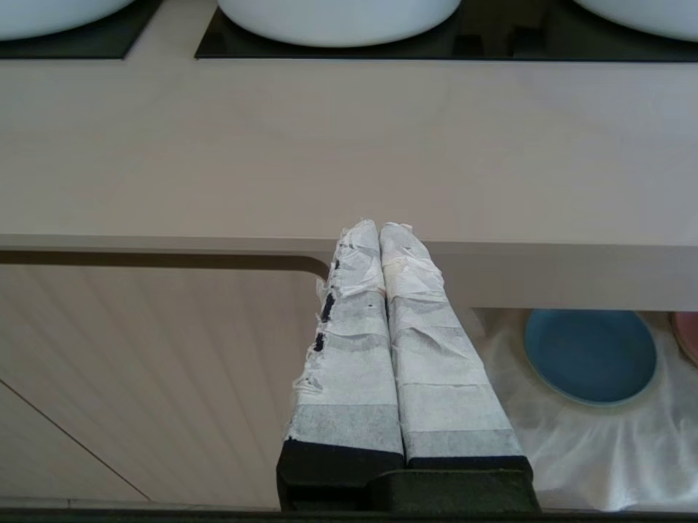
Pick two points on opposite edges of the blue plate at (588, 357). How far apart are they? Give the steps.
True size: about 18.1 cm
Edge pixels: (528, 356), (657, 359)
Size in pixels = sqrt((657 - 528)^2 + (359 - 356)^2) = 129 px
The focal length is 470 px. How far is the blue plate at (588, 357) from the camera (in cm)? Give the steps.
Depth = focal length * true size / size in pixels = 470 * 18.1 / 129 = 65.9 cm
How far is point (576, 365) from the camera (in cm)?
71.2
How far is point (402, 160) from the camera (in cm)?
39.5
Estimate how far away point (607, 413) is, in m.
0.668
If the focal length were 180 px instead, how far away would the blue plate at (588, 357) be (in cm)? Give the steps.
Depth = focal length * true size / size in pixels = 180 * 18.1 / 129 = 25.3 cm
